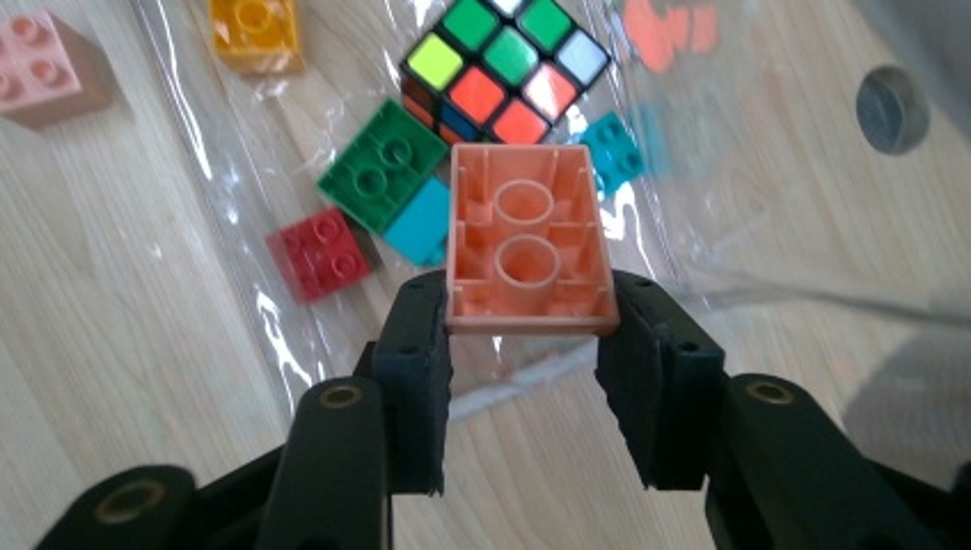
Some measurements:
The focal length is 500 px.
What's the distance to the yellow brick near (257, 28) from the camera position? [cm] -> 19.7 centimetres
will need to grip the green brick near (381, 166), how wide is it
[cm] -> 3.3 centimetres
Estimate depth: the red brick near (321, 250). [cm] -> 20.2 centimetres
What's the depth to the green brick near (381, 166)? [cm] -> 20.5 centimetres
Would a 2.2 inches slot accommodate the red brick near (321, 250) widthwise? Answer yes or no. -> yes
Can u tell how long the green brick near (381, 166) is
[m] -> 0.046 metres
